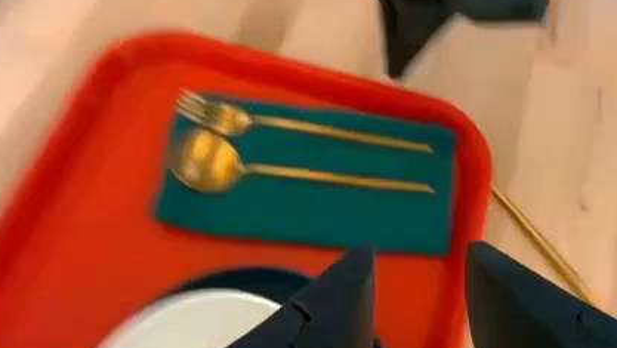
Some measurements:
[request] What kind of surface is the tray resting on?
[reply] A light wooden surface
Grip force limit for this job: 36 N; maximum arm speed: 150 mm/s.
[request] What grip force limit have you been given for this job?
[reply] 36 N
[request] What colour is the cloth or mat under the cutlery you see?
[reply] Dark green
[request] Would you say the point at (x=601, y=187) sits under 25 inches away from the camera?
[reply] Yes.
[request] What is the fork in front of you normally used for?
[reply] Eating food
